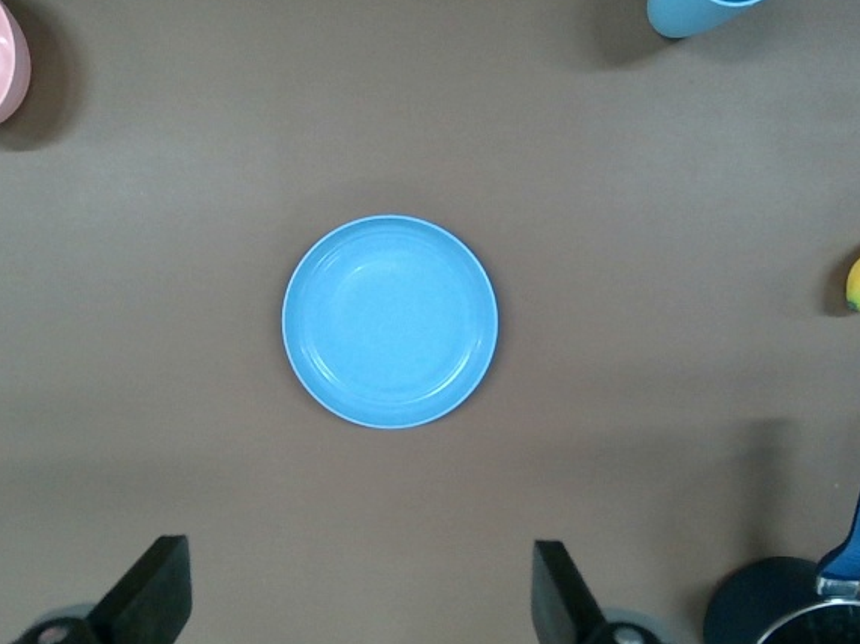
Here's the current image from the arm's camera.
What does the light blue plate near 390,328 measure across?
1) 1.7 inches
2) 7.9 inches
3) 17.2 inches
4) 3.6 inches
2
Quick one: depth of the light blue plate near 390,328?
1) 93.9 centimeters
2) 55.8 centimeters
2
